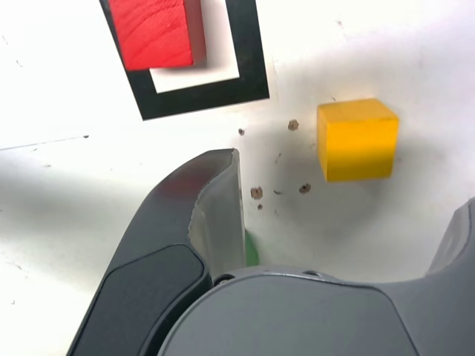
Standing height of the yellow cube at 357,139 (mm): 43
